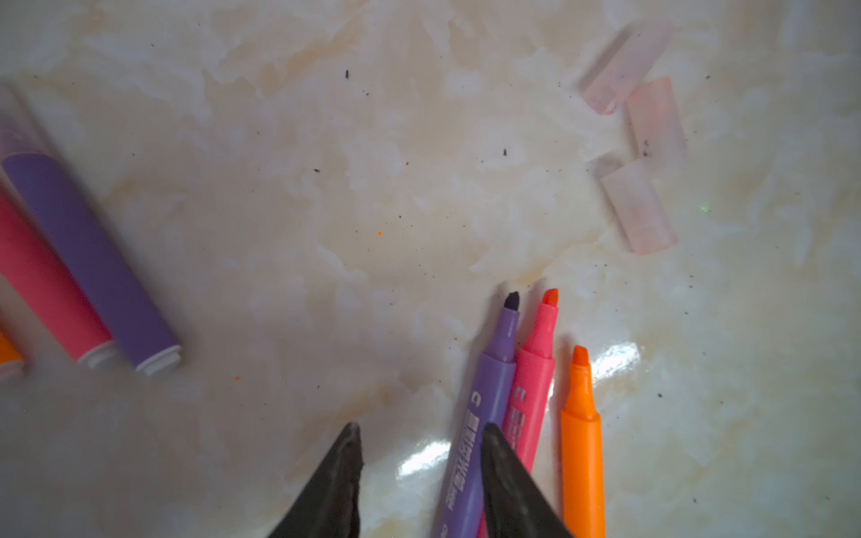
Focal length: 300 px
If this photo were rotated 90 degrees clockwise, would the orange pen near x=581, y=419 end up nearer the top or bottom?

bottom

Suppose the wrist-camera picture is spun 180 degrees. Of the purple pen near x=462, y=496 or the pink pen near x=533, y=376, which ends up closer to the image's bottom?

the pink pen

